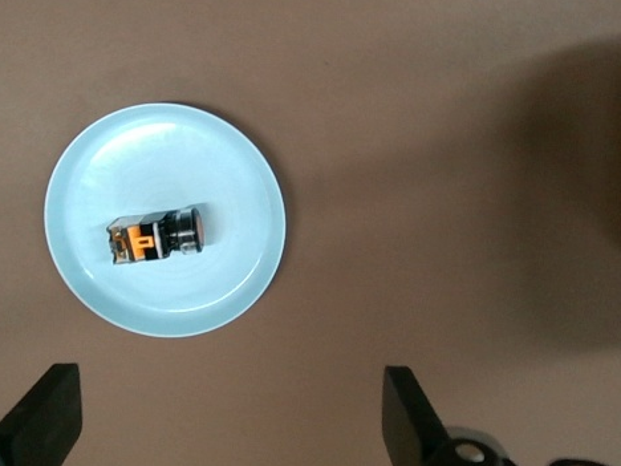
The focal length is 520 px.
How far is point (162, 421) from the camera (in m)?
0.450
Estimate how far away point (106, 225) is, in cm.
40.7
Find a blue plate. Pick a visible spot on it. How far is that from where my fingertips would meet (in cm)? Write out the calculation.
Where the fingertips would meet: pixel (231, 394), depth: about 16.4 cm
Blue plate: pixel (151, 157), depth: about 39.5 cm
Ahead = object depth - fingertip depth = 39.5 - 16.4 = 23.1 cm
Right of the fingertips: about -7.6 cm
Down from the fingertips: about -9.5 cm
Total distance = sqrt(ahead^2 + right^2 + down^2) = sqrt(23.1^2 + (-7.6)^2 + (-9.5)^2) = 26.1 cm
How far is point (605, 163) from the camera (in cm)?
39.9
